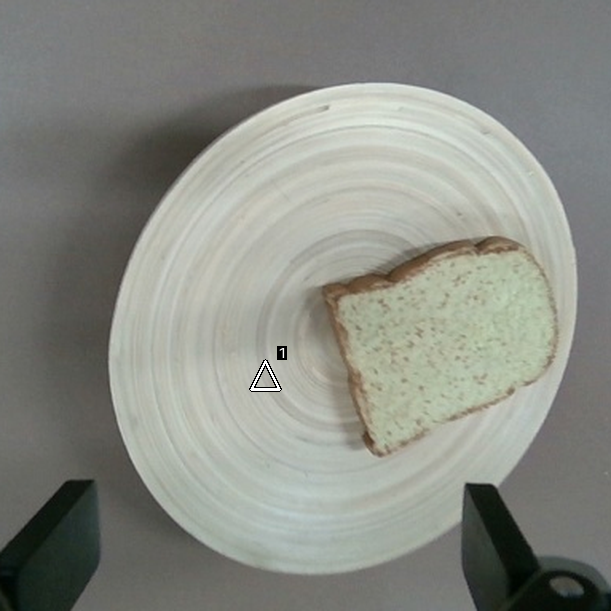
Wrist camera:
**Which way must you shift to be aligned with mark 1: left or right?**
left

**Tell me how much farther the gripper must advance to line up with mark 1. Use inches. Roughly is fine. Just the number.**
9

